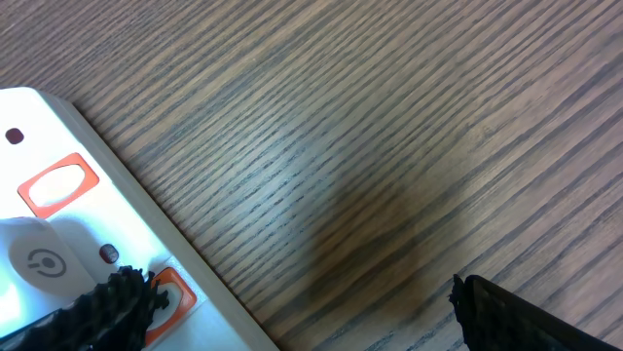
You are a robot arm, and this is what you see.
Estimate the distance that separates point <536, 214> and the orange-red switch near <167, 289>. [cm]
13.9
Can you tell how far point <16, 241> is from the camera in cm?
8.0
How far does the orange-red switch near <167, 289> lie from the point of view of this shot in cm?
10.6
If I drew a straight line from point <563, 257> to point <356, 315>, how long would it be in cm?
8.2
